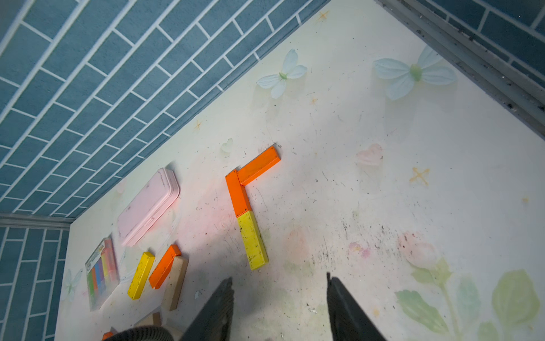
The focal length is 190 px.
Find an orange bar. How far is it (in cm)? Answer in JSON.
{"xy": [267, 159], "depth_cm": 36.1}
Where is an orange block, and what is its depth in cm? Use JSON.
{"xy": [161, 271], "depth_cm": 41.3}
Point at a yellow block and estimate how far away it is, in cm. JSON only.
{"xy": [256, 252], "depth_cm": 31.8}
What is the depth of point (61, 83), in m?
0.396
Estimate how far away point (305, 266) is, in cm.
29.1
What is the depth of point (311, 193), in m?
0.318
